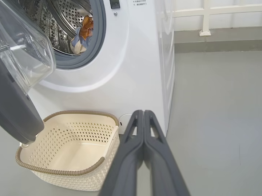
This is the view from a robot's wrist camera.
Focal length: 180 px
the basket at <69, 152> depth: 0.658 metres
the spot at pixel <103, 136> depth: 0.634 metres
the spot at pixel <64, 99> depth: 0.607 metres
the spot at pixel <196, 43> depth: 1.088 metres
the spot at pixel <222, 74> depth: 0.898 metres
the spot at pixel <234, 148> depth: 0.553 metres
